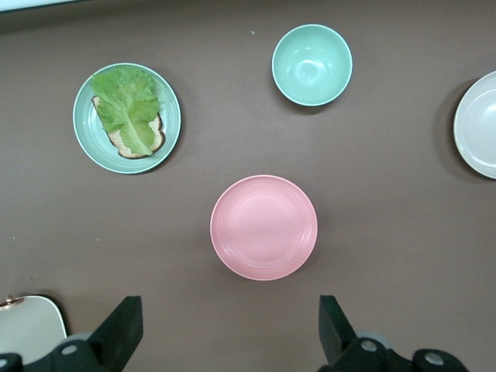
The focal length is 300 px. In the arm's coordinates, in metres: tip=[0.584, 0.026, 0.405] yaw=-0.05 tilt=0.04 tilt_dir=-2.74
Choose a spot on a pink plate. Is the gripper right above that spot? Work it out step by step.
Pink plate: pixel (264, 217)
Going straight down, the gripper lands at: (252, 199)
Offset right in the image ≈ 0.022 m
Offset up in the image ≈ -0.036 m
Image right, in the arm's axes = (cos(yaw), sin(yaw)) = (cos(-0.05), sin(-0.05)) = (0.999, -0.050)
Image up, in the arm's axes = (-sin(yaw), cos(yaw)) = (0.050, 0.999)
Move = offset right × image right + offset up × image up = 0.022 × (0.999, -0.050) + (-0.036) × (0.050, 0.999) = (0.020, -0.037) m
Target = tip + move = (0.584, 0.026) + (0.020, -0.037) = (0.604, -0.011) m
Length of the move = √(0.020² + (-0.037)²) = 0.042 m
Lined up (within 0.02 m)? 0.042 ≥ 0.02, so no
